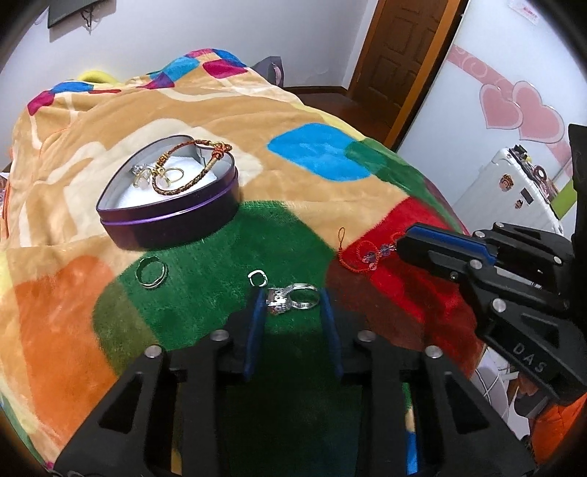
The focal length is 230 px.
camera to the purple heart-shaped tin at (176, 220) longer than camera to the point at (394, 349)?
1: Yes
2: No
1
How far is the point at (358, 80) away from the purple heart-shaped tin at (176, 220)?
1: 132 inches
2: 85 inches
2
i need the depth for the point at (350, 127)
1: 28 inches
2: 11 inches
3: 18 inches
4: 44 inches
2
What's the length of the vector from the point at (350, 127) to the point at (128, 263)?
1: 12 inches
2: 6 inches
1
